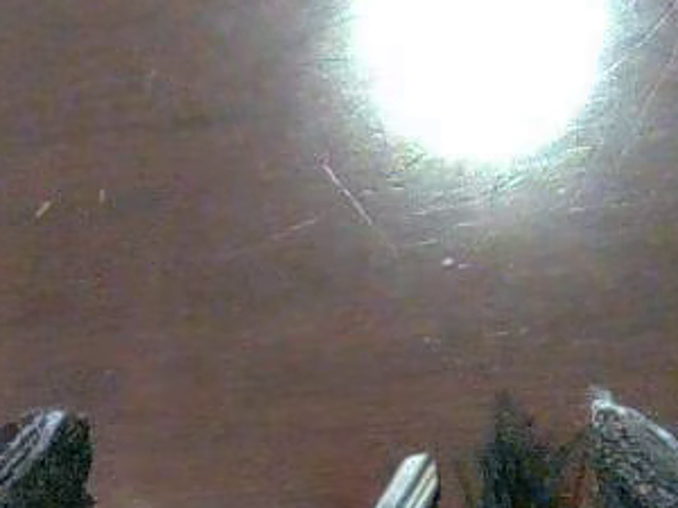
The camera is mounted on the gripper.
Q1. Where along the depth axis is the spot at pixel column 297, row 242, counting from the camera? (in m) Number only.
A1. 0.162

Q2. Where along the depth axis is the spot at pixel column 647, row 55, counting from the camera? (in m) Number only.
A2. 0.153

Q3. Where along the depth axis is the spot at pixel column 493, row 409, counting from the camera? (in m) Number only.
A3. 0.143

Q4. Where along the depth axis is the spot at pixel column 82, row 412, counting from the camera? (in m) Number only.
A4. 0.164

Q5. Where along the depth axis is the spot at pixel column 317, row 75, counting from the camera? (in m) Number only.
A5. 0.170

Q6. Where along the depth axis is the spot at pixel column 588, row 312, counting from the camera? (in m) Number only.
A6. 0.143

